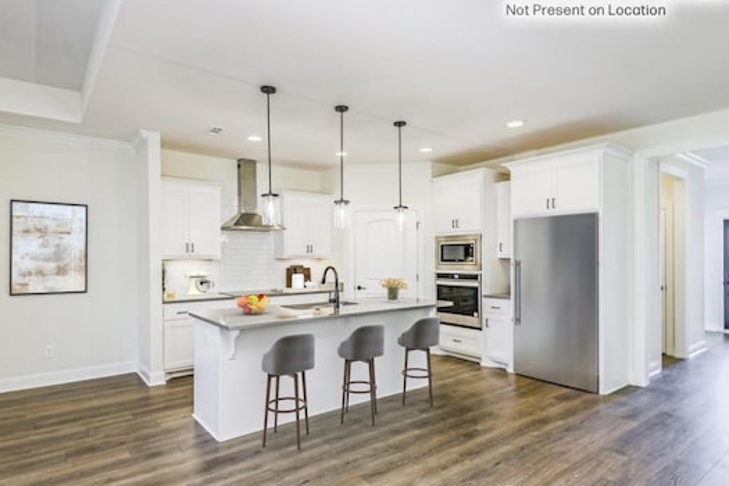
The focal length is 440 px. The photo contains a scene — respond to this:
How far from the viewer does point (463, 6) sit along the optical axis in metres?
2.46

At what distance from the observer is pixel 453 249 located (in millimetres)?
5983

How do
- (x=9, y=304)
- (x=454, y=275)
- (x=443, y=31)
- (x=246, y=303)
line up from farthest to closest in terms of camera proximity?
(x=454, y=275)
(x=9, y=304)
(x=246, y=303)
(x=443, y=31)

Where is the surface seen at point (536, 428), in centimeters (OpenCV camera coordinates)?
(140, 151, 361)

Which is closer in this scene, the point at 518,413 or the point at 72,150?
the point at 518,413

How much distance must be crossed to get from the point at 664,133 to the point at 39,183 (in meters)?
6.61

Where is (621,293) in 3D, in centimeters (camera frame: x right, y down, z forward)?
(275, 55, 483)

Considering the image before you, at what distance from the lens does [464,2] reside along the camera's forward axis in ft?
7.95

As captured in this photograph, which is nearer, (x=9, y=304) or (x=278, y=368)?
(x=278, y=368)

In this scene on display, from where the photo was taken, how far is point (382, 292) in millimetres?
6329

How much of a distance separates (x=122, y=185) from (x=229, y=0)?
360cm

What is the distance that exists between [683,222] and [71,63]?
23.7ft

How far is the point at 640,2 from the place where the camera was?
250 centimetres

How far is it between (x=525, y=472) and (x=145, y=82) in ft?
12.9

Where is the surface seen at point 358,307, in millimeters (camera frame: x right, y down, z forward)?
(-57, 616, 4168)

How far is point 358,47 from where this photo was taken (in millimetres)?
2906

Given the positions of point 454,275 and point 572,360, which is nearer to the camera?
point 572,360

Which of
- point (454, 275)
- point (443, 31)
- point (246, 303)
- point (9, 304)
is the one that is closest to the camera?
point (443, 31)

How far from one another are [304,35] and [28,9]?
1788mm

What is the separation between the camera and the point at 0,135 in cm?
440

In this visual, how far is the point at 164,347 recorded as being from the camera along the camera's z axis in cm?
481

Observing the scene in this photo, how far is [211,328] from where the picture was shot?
11.5 feet

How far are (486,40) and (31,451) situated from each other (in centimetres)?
422
